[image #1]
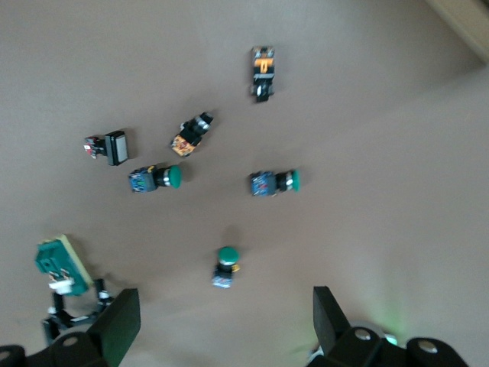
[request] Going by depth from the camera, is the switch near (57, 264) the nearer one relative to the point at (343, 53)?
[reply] Nope.
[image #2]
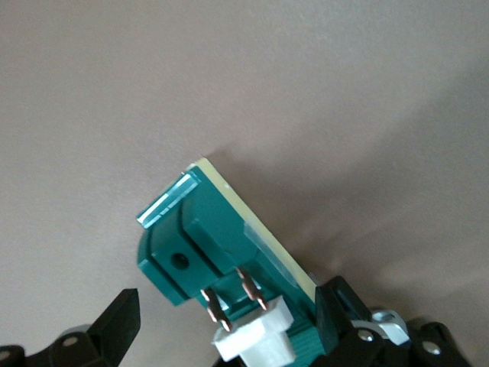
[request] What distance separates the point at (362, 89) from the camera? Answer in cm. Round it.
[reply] 14 centimetres.
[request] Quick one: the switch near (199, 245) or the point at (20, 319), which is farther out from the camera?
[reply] The point at (20, 319).
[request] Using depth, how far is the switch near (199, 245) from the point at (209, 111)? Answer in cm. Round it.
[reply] 7 centimetres.
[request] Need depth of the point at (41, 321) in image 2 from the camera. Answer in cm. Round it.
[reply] 22 centimetres.
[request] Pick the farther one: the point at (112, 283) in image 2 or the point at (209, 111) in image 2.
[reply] The point at (112, 283) in image 2.
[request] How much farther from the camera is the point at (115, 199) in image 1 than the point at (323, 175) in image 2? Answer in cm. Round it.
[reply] 37 centimetres.
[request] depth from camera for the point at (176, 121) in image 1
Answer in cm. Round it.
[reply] 47 centimetres.
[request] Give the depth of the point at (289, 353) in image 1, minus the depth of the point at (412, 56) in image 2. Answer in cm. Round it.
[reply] 55 centimetres.
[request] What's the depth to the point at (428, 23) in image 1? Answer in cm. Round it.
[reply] 42 centimetres.
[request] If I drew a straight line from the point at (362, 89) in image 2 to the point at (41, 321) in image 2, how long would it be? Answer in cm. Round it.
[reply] 27 centimetres.
